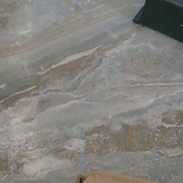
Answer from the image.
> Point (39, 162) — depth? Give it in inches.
Approx. 10.9 in
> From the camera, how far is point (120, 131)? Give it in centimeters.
Approx. 30.3 cm
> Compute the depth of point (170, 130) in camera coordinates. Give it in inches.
Approx. 12.1 in
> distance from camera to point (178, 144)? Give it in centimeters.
Approx. 30.1 cm
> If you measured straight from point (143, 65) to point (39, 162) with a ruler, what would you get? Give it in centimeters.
Approx. 14.1 cm
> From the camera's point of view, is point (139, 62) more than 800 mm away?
Nope
